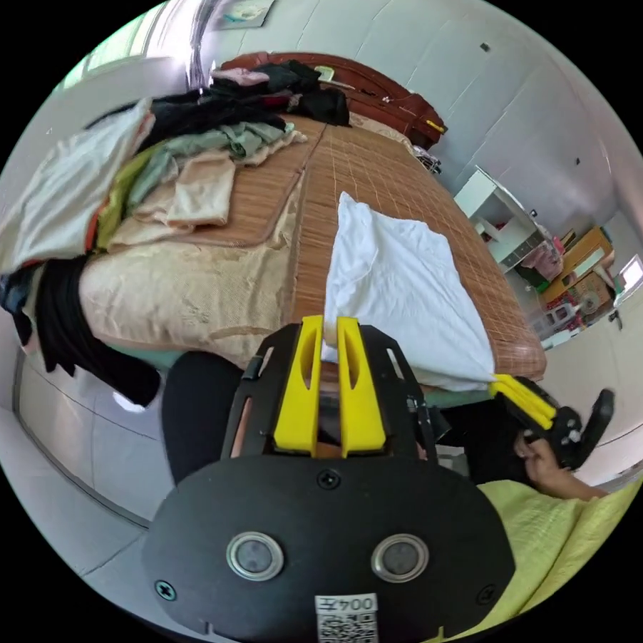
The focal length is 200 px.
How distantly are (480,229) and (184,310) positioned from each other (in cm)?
267.1

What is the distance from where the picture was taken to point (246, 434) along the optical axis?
2.40 inches

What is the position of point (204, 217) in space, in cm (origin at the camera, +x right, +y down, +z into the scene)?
(-20.8, -18.3, 29.6)

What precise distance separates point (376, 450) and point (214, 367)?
23.3 cm

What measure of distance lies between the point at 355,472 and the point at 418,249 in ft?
1.698

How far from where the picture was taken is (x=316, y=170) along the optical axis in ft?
1.791

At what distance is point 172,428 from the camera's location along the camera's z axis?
0.183 metres

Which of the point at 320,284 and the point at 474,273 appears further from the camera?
the point at 474,273

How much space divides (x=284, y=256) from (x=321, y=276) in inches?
2.80

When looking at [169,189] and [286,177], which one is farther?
[286,177]

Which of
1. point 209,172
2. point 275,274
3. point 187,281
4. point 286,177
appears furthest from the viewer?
point 286,177

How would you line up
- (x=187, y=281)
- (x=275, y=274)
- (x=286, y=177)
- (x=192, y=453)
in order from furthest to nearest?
(x=286, y=177) > (x=275, y=274) > (x=187, y=281) > (x=192, y=453)

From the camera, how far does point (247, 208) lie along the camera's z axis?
369mm

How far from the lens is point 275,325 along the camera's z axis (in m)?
0.234

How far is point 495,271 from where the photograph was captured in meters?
0.610

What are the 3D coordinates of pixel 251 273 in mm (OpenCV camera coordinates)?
(-93, -65, 258)

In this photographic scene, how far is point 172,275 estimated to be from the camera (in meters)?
0.217

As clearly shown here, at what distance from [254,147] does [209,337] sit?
0.618m

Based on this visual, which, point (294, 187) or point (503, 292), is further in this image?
point (503, 292)

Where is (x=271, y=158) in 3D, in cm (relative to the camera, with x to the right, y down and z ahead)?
(-16.8, -53.0, 52.4)

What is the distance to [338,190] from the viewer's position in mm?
507

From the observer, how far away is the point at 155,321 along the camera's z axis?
0.666 ft

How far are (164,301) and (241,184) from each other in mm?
377
